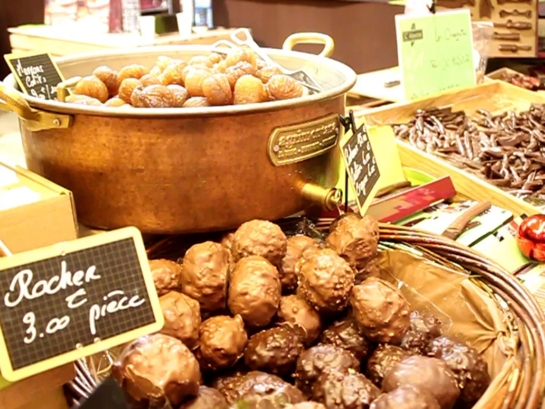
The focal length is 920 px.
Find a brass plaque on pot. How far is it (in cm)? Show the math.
Location: (303, 140)
Edge pixels: (268, 153), (341, 126)
Span in pixels = √((341 − 268)² + (153 − 126)²) = 78 px
Real span ≈ 7.4 cm
Distance = focal length × real span ÷ span in pixels = 920 × 7.4 ÷ 78 = 87.3 cm
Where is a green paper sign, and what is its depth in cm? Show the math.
Location: (435, 52)
Edge pixels: (422, 96), (445, 12)
Span in pixels = √((445 − 422)² + (96 − 12)²) = 87 px
Real span ≈ 13.7 cm
Distance = focal length × real span ÷ span in pixels = 920 × 13.7 ÷ 87 = 144.9 cm
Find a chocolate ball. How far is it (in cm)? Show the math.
Location: (254, 290)
Edge pixels: (252, 256), (257, 326)
Span in pixels = √((257 − 252)² + (326 − 256)²) = 70 px
Real span ≈ 6.1 cm
Distance = focal length × real span ÷ span in pixels = 920 × 6.1 ÷ 70 = 80.2 cm
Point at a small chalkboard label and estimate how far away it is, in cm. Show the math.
Location: (360, 164)
Edge pixels: (352, 114), (365, 211)
Span in pixels = √((365 − 352)² + (211 − 114)²) = 98 px
Real span ≈ 9.7 cm
Distance = focal length × real span ÷ span in pixels = 920 × 9.7 ÷ 98 = 91.1 cm
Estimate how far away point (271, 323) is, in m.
0.817
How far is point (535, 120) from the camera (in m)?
1.447
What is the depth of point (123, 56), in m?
1.108
